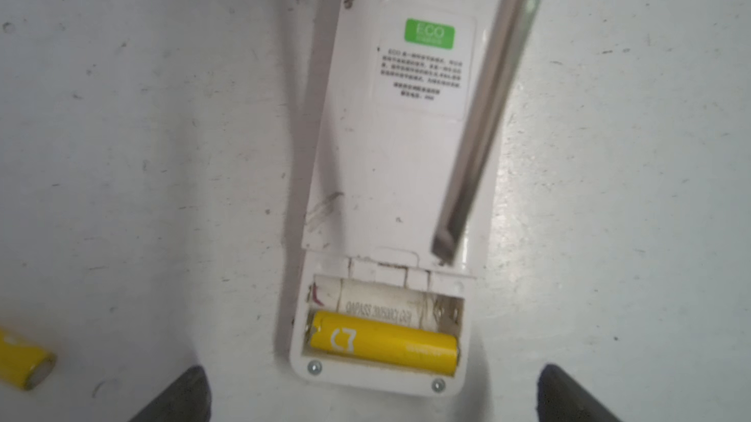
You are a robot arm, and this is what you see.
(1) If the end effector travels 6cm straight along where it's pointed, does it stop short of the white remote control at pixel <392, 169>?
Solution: no
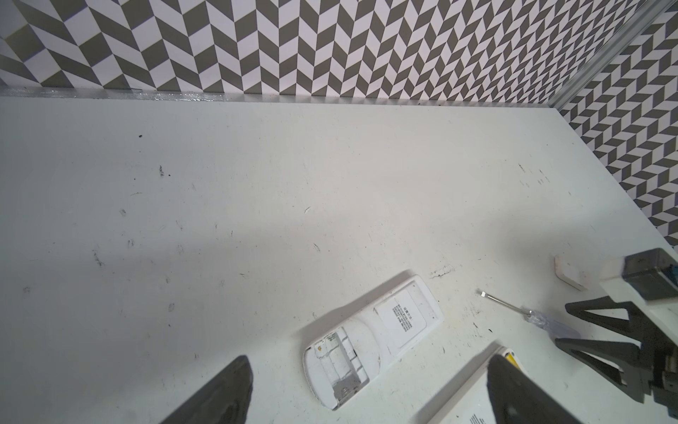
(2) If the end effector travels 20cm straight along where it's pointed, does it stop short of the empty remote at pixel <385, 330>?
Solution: no
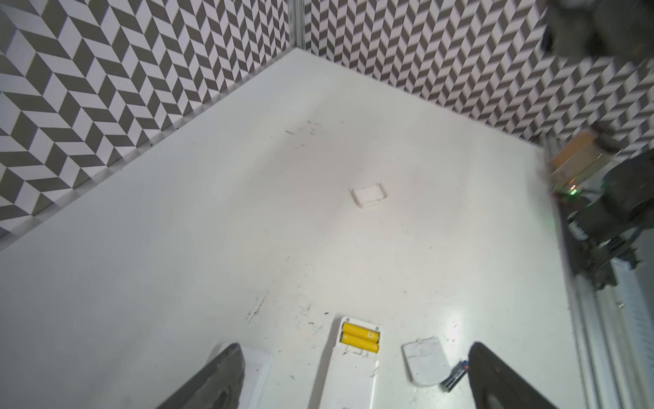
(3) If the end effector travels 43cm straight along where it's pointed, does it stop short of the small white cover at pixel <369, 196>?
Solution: no
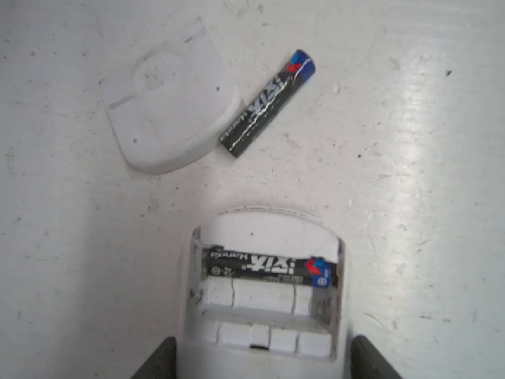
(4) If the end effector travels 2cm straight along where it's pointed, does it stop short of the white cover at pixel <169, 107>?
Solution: yes
